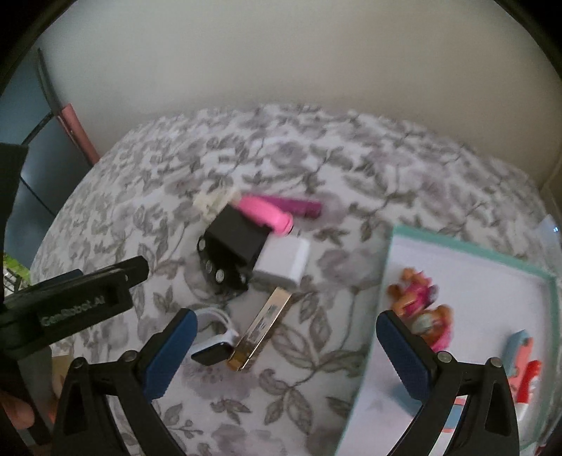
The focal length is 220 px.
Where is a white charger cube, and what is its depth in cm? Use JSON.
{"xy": [283, 261], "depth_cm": 18.9}
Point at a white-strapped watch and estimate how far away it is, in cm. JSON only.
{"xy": [214, 346], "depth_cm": 15.4}
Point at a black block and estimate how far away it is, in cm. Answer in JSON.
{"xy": [235, 242], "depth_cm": 19.8}
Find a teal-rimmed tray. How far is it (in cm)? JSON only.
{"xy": [467, 251], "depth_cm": 16.8}
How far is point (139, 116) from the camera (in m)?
0.607
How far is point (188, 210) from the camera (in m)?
0.280
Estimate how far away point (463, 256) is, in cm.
17.5
